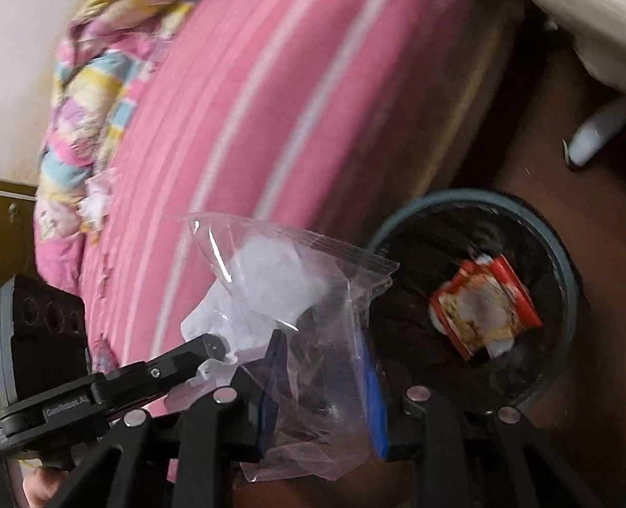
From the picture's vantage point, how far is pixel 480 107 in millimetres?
385

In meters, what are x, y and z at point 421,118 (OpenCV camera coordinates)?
(0.130, -0.165, 0.321)

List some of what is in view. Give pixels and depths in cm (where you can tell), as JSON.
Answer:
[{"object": "bed", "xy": [270, 98], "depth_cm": 26.1}, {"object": "bin", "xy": [564, 264], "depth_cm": 22.9}, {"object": "clear plastic bag", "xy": [300, 304]}]

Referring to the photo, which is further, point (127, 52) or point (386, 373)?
point (127, 52)

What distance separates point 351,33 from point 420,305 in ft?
1.408

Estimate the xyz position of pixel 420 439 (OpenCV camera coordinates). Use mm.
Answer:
(27, 47, 62)

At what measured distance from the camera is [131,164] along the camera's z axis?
1.597 feet

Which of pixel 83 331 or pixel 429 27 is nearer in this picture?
pixel 83 331

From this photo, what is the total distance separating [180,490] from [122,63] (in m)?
0.830

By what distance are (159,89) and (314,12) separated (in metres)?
0.392

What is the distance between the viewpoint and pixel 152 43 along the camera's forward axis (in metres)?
0.512

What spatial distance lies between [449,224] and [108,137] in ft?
2.585

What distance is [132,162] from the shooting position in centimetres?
48.0

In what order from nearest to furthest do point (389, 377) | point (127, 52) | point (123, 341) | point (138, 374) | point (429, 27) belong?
point (389, 377) < point (138, 374) < point (429, 27) < point (123, 341) < point (127, 52)

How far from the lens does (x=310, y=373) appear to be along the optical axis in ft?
0.365

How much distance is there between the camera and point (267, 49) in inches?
9.82

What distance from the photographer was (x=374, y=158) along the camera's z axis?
305 millimetres

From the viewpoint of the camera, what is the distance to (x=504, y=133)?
52.8cm
